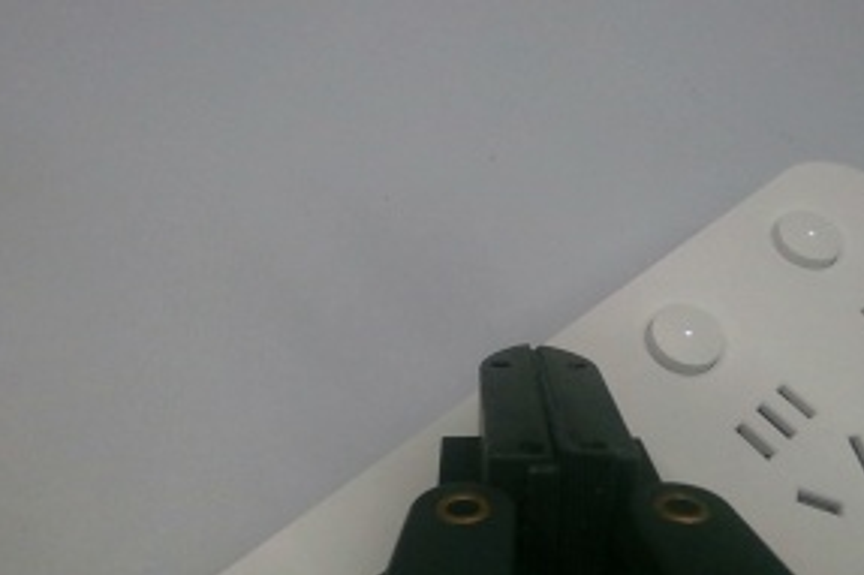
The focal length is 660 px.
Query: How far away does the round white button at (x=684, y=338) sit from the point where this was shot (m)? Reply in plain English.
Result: The estimated depth of the round white button at (x=684, y=338) from the camera is 0.126 m.
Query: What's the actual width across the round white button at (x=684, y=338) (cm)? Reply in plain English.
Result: The width across the round white button at (x=684, y=338) works out to 1.5 cm.
